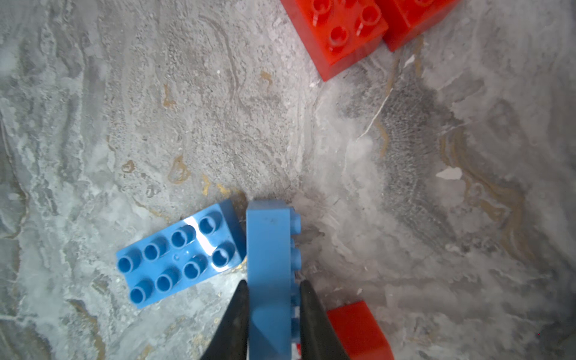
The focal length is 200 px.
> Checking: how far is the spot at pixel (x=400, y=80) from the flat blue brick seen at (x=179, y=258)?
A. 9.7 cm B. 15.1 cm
B.
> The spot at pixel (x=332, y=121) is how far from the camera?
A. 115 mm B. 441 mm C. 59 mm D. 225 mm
A.
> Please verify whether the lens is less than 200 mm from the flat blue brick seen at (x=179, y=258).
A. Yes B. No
A.
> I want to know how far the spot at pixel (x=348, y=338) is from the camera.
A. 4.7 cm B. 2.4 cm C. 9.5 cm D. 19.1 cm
C.
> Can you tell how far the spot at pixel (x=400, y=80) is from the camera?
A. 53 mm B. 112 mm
B.
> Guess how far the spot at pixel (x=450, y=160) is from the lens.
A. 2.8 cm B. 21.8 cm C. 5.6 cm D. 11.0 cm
D.
